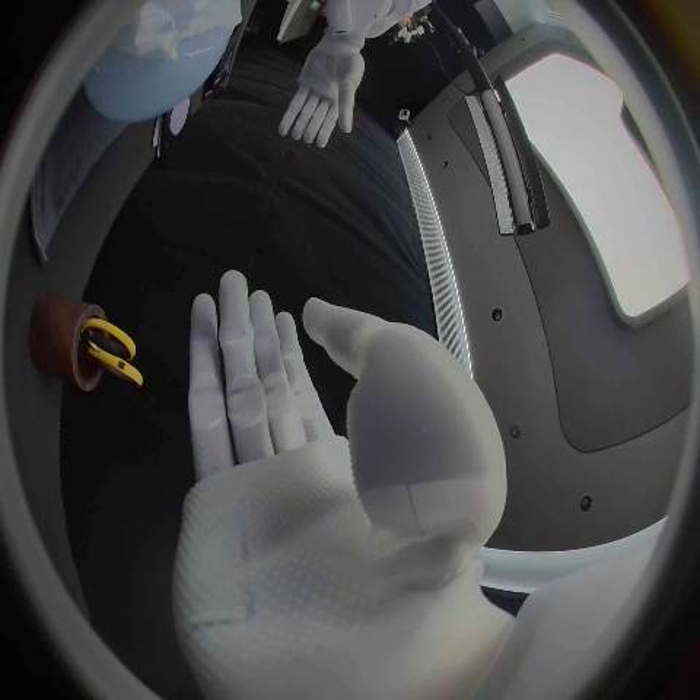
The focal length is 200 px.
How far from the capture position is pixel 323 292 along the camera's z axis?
876 millimetres

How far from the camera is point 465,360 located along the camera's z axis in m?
1.202

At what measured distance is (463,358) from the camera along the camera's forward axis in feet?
3.997

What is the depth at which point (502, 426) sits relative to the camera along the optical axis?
3.120 ft
